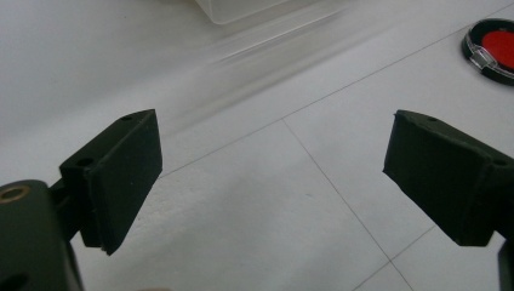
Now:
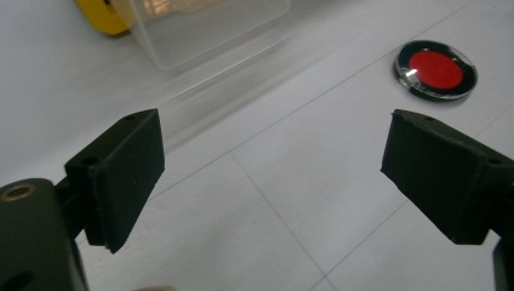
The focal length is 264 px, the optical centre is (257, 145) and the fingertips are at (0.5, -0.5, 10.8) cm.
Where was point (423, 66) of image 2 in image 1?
[499, 46]
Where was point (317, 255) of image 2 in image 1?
[380, 237]
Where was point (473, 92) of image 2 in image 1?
out of view
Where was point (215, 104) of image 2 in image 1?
[266, 69]
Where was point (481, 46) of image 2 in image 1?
out of view
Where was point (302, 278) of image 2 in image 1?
[365, 260]
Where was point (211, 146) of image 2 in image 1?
[262, 111]
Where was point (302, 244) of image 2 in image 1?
[363, 223]
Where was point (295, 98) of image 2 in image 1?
[353, 70]
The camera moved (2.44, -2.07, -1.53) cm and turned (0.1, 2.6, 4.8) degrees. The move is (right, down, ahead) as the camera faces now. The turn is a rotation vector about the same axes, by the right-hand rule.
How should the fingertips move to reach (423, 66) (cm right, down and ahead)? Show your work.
Match in image 1: (499, 46)
Lens distortion: small
Corrected for the turn = (499, 46) rotated by (-0.1, -2.6, -4.8) degrees = (469, 32)
Disparity in x = 469 - 423 = 46 px
Pixels from centre = 469 - 257 = 212 px
Depth = (focal length * move right - pixels from centre * move ahead) / disparity = (264 * 2.44 - 212 * (-1.53)) / 46 = (644.16 - (-324.36)) / 46 = 968.52 / 46 = 21.1 cm
Right of the camera ~ 13.5 cm
Down from the camera ~ -6.4 cm
Offset = (right, down, depth) - fingertips = (13.5, -6.4, 21.1) - (0.5, -0.5, 10.8) = (13.0, -5.9, 10.3) cm
Between the fingers? no
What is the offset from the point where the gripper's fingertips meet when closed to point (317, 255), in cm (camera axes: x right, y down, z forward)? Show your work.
Match in image 1: (380, 237)
Lens distortion: small
Corrected for the turn = (380, 237) rotated by (-0.1, -2.6, -4.8) degrees = (373, 226)
Disparity in x = 373 - 317 = 56 px
Pixels from centre = 373 - 257 = 116 px
Depth = (focal length * move right - pixels from centre * move ahead) / disparity = (264 * 2.44 - 116 * (-1.53)) / 56 = (644.16 - (-177.48)) / 56 = 821.64 / 56 = 14.7 cm
Right of the camera = (x - centre x) * depth / focal length = (317 - 257) * 14.7 / 264 = 3.3 cm
Down from the camera = (y - centre y) * depth / focal length = (255 - 145) * 14.7 / 264 = 6.1 cm
Offset = (right, down, depth) - fingertips = (3.3, 6.1, 14.7) - (0.5, -0.5, 10.8) = (2.8, 6.6, 3.9) cm
Between the fingers? no
